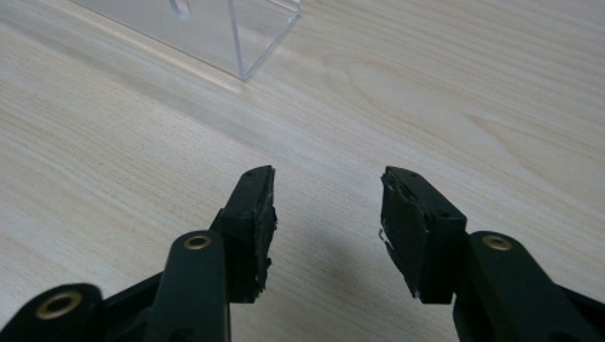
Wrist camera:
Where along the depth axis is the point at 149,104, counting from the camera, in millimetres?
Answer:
About 159 millimetres
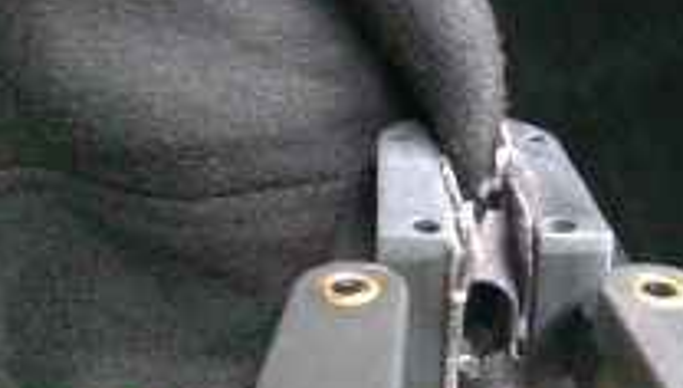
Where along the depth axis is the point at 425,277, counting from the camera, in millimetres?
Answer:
About 82 millimetres
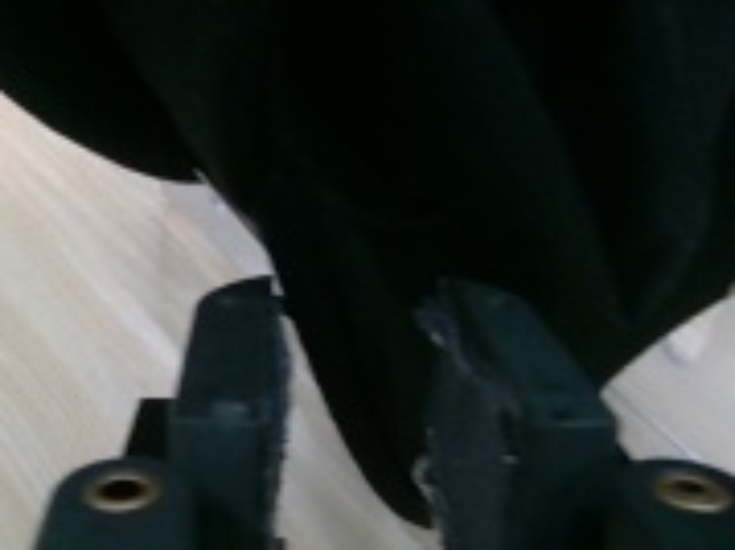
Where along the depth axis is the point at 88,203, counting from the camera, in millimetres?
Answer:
About 296 millimetres
